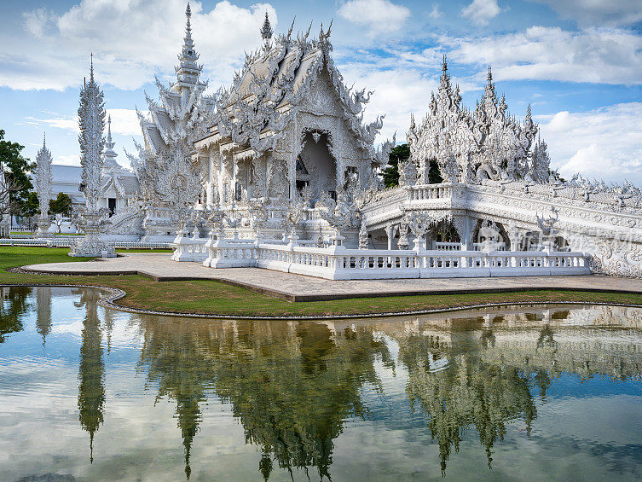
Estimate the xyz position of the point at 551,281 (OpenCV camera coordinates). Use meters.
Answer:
(6.12, 1.09, 13.98)

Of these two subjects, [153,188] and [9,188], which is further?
[153,188]

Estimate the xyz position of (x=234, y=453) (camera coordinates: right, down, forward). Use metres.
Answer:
(-0.56, 1.37, 3.41)

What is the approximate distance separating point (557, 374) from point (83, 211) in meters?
20.3

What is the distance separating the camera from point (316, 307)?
29.5ft

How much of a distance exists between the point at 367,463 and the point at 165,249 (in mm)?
27635

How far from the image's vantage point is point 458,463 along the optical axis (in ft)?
10.8

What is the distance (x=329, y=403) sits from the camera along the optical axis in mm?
4315

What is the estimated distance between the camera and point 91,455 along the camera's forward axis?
11.1 ft

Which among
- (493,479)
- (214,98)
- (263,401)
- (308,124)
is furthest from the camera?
(214,98)

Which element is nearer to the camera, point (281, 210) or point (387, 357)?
point (387, 357)

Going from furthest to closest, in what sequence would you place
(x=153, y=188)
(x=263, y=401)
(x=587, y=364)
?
(x=153, y=188) > (x=587, y=364) > (x=263, y=401)

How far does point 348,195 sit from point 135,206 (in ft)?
57.5

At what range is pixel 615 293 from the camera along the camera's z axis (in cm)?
1187

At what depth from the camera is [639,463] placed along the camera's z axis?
333 cm

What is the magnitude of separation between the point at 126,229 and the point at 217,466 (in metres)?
30.9

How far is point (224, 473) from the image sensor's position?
3153 millimetres

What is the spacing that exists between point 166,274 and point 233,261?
341 cm

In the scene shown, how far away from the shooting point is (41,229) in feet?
105

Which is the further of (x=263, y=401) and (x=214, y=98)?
(x=214, y=98)

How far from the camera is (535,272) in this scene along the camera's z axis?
15664 mm

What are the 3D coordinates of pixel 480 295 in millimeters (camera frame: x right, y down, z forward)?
(3353, 1147, 11067)

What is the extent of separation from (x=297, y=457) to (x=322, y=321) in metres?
4.66
